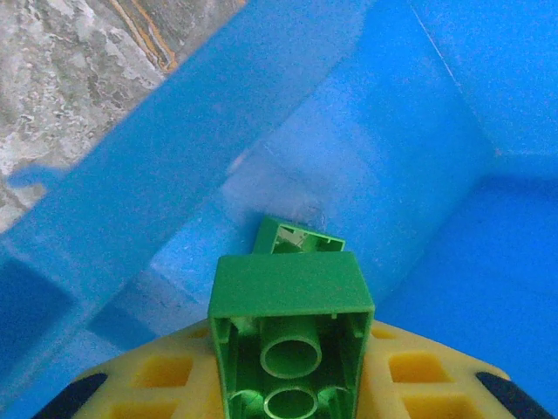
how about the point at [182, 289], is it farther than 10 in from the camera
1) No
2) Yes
1)
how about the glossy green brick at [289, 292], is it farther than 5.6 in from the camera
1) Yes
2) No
2)
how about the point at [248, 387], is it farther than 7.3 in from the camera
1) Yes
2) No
2)
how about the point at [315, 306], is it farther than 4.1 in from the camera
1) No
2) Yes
1)
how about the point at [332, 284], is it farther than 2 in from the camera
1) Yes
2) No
1)
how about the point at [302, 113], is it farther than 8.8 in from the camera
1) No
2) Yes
1)
